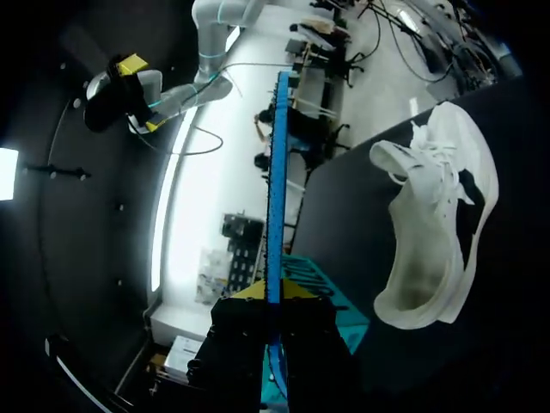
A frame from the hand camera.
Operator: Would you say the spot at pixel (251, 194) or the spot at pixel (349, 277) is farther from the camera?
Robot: the spot at pixel (251, 194)
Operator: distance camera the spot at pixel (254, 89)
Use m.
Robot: 3.07 metres
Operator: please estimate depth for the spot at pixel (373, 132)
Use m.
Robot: 1.59 metres
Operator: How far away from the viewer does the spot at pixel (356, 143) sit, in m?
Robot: 1.93 metres
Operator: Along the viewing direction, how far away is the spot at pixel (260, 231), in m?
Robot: 2.80 metres
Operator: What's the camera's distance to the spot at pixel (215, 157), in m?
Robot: 3.07 metres
